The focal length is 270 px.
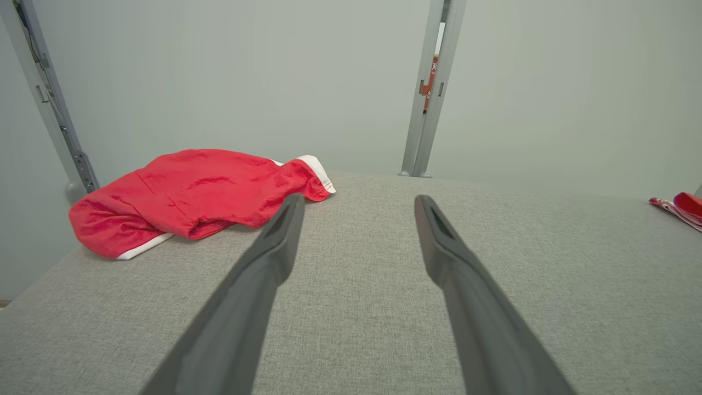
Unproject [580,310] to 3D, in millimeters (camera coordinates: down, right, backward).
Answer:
(114, 216, -243)

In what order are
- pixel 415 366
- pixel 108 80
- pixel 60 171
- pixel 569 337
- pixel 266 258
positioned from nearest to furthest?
pixel 266 258
pixel 415 366
pixel 569 337
pixel 60 171
pixel 108 80

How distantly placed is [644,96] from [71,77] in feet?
5.185

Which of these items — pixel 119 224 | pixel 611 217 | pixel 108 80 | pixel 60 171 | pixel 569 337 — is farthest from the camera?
pixel 108 80

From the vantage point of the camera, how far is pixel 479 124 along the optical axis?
746mm

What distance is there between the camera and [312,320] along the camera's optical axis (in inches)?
8.73

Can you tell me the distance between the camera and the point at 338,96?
0.713 m

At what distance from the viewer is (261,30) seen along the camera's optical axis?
639 mm

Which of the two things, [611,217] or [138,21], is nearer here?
[611,217]

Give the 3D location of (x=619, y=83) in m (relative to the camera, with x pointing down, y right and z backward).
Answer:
(-0.289, 0.726, -0.688)

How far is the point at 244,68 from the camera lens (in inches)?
26.72

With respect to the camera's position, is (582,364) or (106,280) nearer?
(582,364)

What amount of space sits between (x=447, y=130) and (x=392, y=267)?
0.589m

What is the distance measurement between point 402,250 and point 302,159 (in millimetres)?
195

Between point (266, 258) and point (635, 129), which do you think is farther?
point (635, 129)

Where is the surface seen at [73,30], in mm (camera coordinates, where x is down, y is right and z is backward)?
(-404, -702, -625)

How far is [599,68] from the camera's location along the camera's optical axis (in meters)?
0.671

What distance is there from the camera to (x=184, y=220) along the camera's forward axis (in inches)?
11.46

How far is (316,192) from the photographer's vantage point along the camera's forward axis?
1.254 ft

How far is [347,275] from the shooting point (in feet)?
0.862

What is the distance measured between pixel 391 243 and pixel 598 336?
7.87 inches

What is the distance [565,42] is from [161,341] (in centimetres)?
95.0

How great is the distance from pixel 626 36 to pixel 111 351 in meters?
1.111
